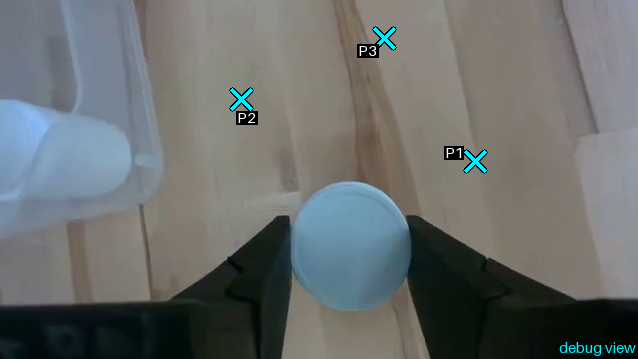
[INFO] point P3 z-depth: 17.4 centimetres.
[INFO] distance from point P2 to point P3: 8.0 centimetres.
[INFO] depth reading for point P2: 18.1 centimetres.
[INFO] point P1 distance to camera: 16.4 centimetres.
